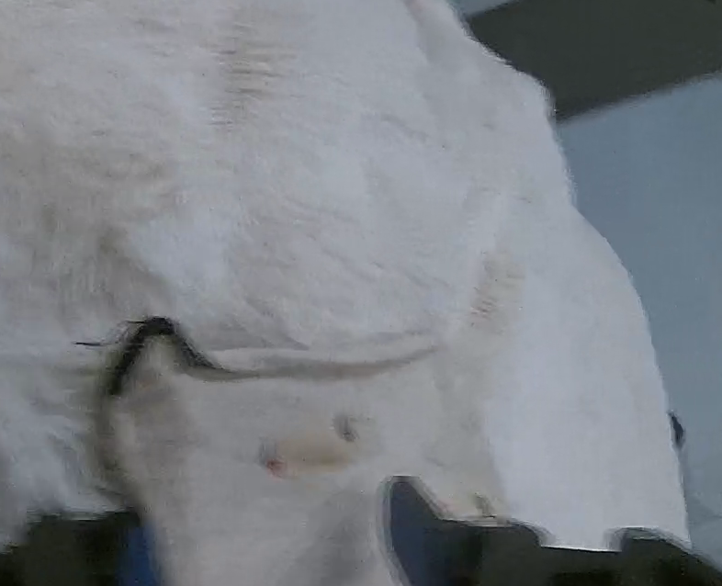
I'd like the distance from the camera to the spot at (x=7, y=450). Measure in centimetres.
Approximately 10.3 centimetres.
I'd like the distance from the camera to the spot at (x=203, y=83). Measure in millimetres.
Roughly 177 millimetres.
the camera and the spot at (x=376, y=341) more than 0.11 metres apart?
yes
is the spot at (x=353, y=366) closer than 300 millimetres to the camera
yes
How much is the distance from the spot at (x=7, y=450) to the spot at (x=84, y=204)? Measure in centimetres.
Straight line: 5.3 centimetres.
